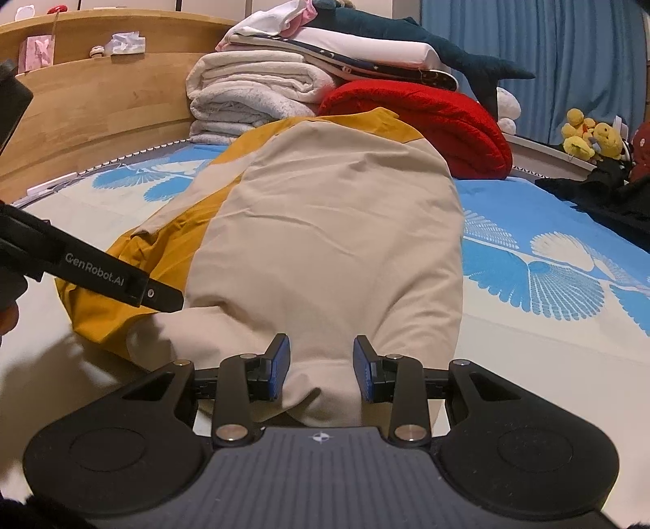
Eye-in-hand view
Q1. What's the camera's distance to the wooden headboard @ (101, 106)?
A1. 719 millimetres.

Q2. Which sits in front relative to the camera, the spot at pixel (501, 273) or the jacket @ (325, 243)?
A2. The jacket @ (325, 243).

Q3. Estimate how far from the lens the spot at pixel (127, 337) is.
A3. 152 millimetres.

